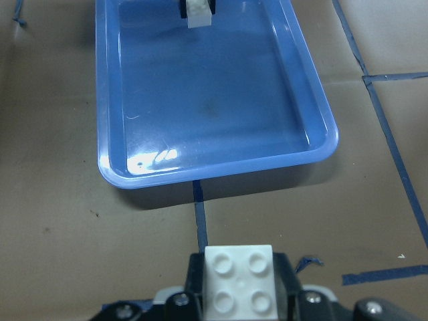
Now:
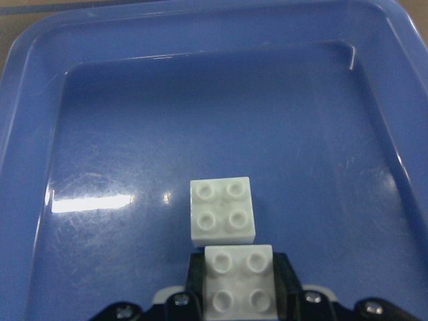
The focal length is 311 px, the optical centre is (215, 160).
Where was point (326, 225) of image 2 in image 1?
[243, 61]
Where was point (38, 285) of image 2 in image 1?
[125, 85]
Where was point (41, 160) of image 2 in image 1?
[116, 41]
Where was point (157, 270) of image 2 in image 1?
[174, 78]
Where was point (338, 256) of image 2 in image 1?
[247, 70]
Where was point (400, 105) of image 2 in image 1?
[274, 13]
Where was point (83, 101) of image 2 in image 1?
[130, 18]
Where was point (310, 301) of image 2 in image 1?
on the gripper
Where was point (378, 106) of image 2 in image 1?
[268, 16]
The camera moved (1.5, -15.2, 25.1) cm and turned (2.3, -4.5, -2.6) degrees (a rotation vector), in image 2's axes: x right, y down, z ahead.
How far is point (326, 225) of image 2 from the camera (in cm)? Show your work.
Same point in image 1: (243, 61)
Lens distortion: small
Corrected for the turn = (243, 61) rotated by (-2.3, 4.5, 2.6) degrees = (272, 76)
Parallax in y = 76 − 225 = -149 px
Pixels from centre = 76 − 160 = -84 px
Depth = (focal length × move down − pixels from centre × move ahead) ÷ parallax = (311 × (-15.2) − (-84) × 25.1) ÷ (-149) = (-4727.2 − (-2108.4)) ÷ (-149) = -2618.8 ÷ (-149) = 17.6 cm
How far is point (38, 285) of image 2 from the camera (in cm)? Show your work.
Same point in image 1: (125, 85)
Lens distortion: small
Corrected for the turn = (125, 85) rotated by (-2.3, 4.5, 2.6) degrees = (155, 96)
Parallax in y = 96 − 285 = -189 px
Pixels from centre = 96 − 160 = -64 px
Depth = (focal length × move down − pixels from centre × move ahead) ÷ parallax = (311 × (-15.2) − (-64) × 25.1) ÷ (-189) = (-4727.2 − (-1606.4)) ÷ (-189) = -3120.8 ÷ (-189) = 16.5 cm
